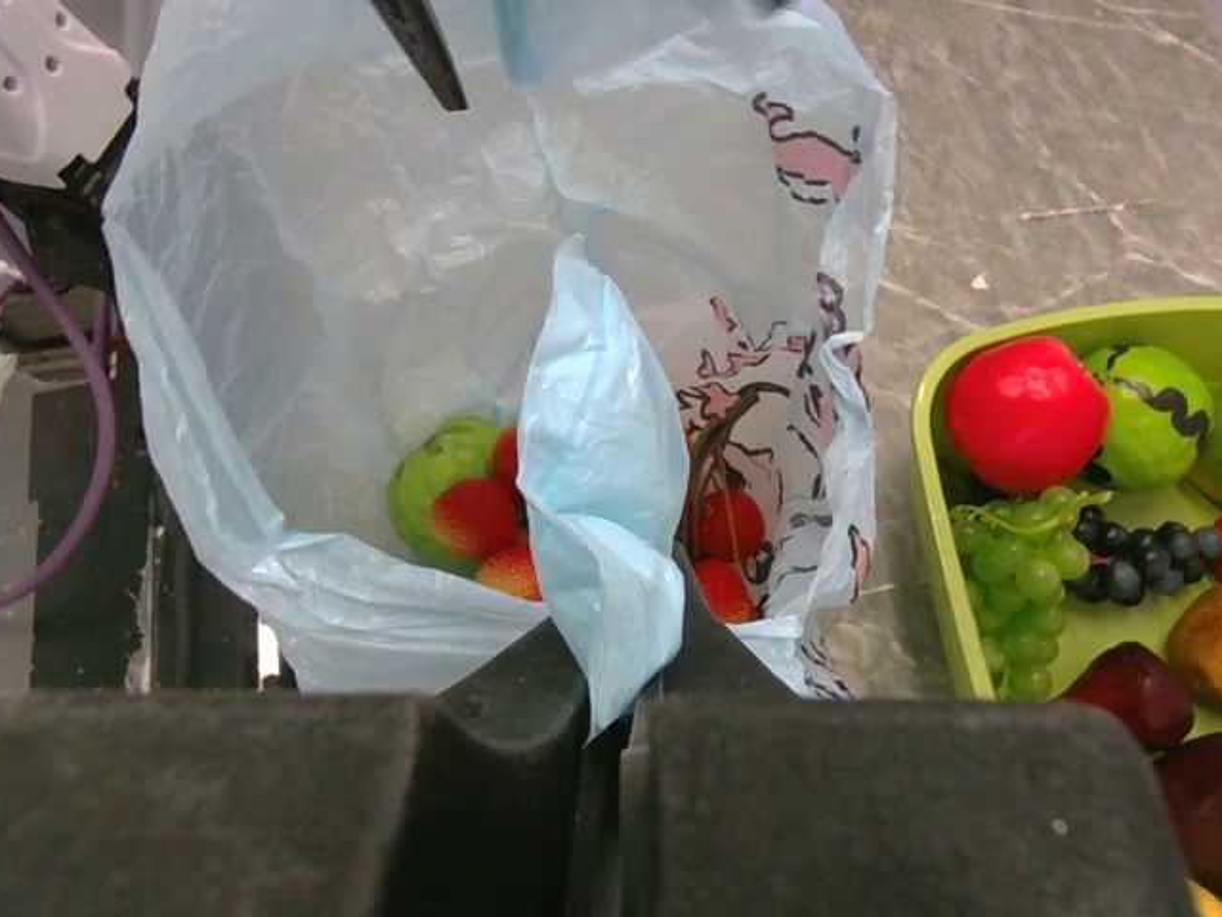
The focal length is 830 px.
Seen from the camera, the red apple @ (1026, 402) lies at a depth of 15.4 in.
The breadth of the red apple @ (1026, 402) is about 2.8 in.
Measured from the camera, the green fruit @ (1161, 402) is 16.4 in away.
